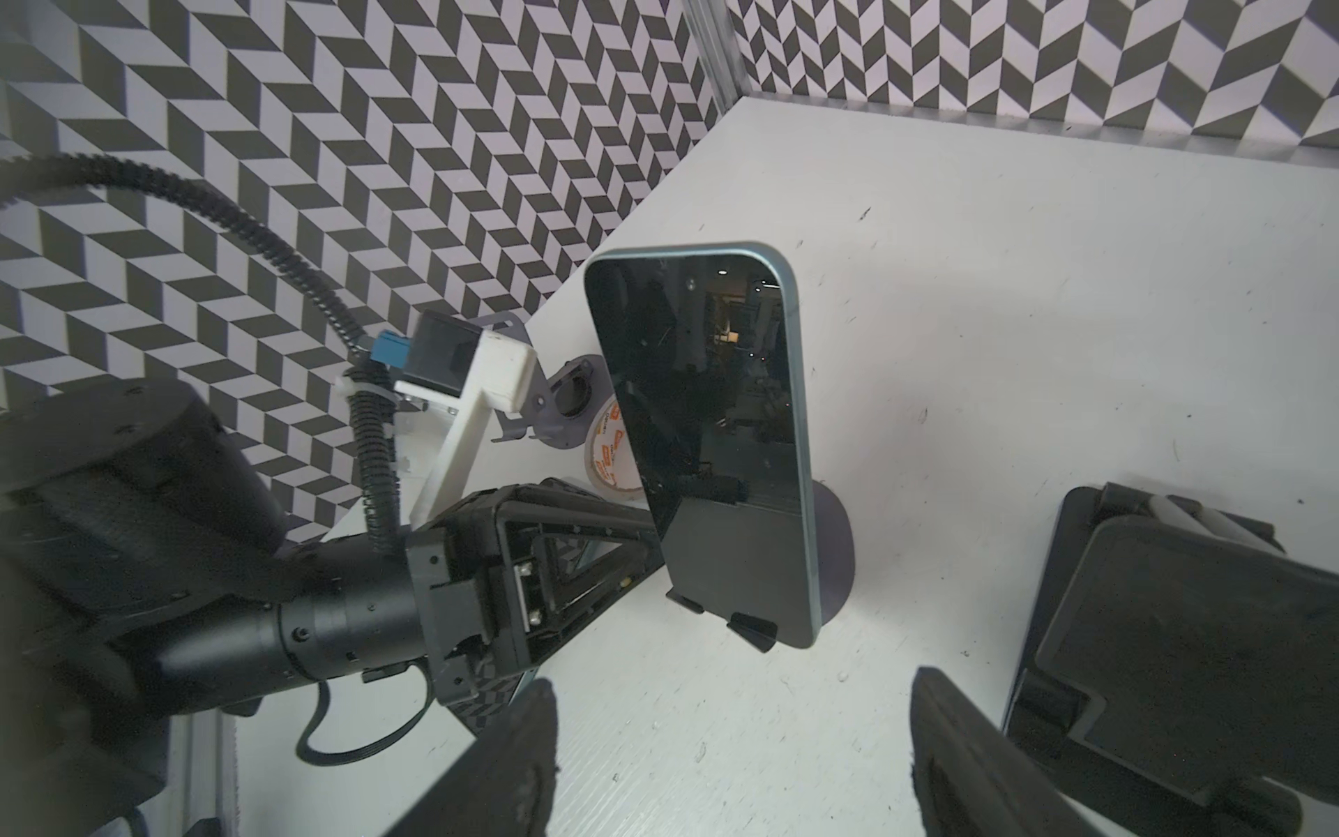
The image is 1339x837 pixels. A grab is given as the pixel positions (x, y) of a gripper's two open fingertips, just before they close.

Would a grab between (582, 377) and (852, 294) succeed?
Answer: Yes

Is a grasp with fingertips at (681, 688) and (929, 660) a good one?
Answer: No

